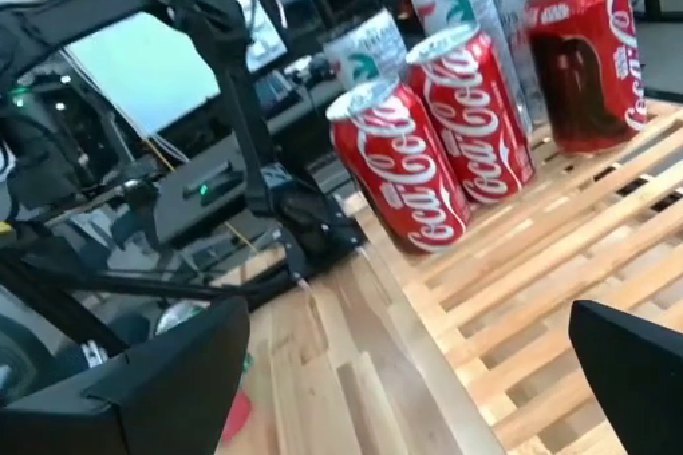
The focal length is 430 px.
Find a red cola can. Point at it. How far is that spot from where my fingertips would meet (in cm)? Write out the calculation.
Where the fingertips would meet: pixel (421, 314), depth ≈ 10.9 cm
Red cola can: pixel (456, 72), depth ≈ 27.6 cm
Ahead = object depth − fingertip depth = 27.6 − 10.9 = 16.7 cm
Right of the fingertips ≈ 3.8 cm
Down from the fingertips ≈ -12.6 cm
Distance = √(ahead² + right² + down²) = √(16.7² + 3.8² + (-12.6)²) = 21.3 cm
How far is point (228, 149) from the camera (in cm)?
137.0
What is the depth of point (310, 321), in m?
0.630
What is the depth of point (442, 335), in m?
0.267
